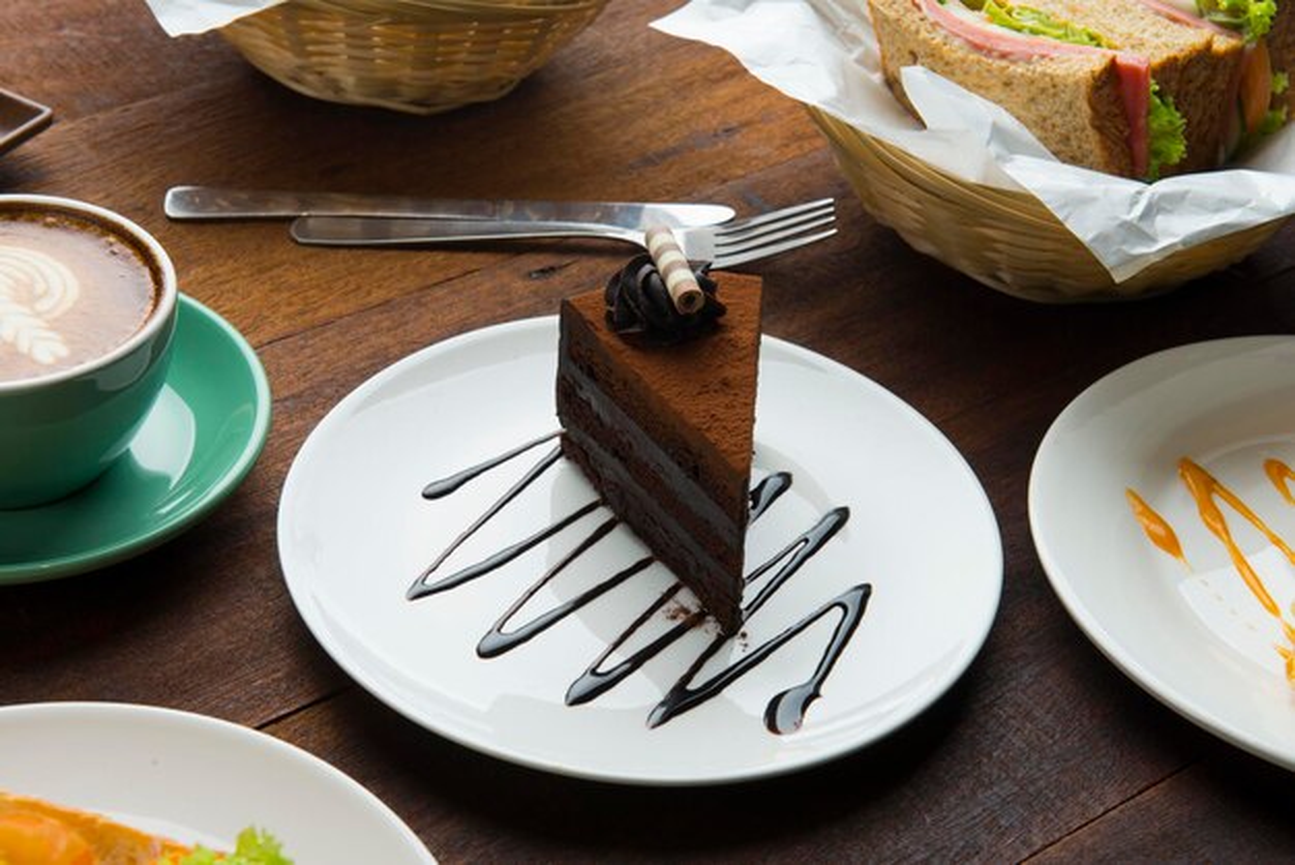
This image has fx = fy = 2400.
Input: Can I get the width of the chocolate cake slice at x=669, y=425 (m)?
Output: 0.059m
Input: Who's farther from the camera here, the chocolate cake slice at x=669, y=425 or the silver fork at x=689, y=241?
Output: The silver fork
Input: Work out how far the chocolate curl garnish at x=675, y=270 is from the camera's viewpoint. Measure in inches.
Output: 28.9in
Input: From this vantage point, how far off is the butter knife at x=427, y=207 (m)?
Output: 0.872m
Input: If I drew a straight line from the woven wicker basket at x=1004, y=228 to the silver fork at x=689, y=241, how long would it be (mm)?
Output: 116mm
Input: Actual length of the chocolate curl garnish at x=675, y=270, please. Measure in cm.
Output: 2.9cm
